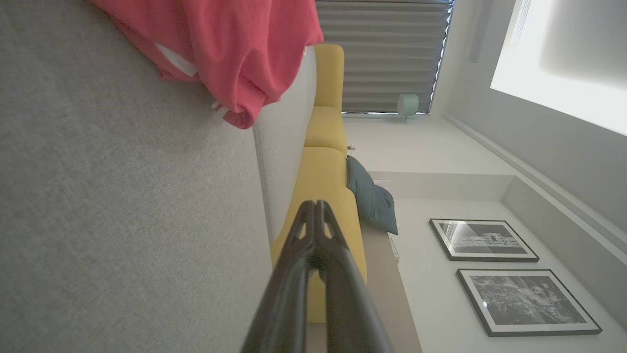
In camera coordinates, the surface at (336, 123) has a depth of 7.2ft.
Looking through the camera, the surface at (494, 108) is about 8.8ft away.
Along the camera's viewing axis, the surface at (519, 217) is 6.6ft out.
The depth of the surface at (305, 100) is 4.7ft.
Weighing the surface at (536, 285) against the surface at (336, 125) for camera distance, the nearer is the surface at (536, 285).
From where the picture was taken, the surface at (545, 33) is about 7.0ft away.
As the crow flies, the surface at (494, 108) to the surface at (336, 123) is 6.4ft.
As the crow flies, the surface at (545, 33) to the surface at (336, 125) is 7.2ft.
